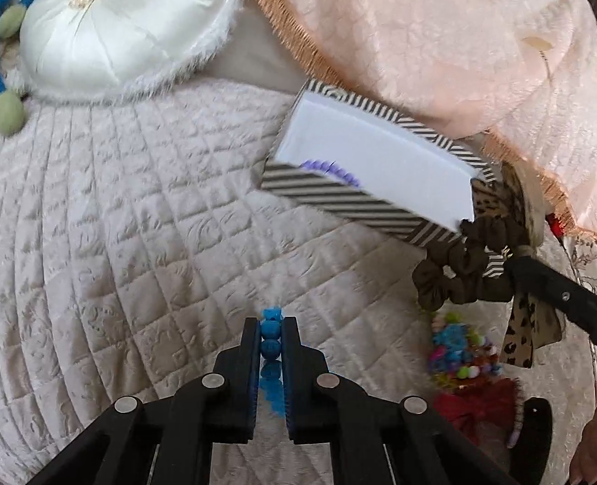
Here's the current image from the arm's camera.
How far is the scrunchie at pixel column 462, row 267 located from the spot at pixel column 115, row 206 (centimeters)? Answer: 25.9 centimeters.
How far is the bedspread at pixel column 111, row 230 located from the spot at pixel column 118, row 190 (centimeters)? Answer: 4.7 centimeters.
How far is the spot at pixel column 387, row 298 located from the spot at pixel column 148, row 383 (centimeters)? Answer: 18.5 centimeters.
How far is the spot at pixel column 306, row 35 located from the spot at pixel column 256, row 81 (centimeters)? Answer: 13.4 centimeters.
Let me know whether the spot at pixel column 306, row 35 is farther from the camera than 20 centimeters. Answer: Yes.
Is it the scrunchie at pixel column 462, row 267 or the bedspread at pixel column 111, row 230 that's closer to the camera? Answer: The scrunchie.
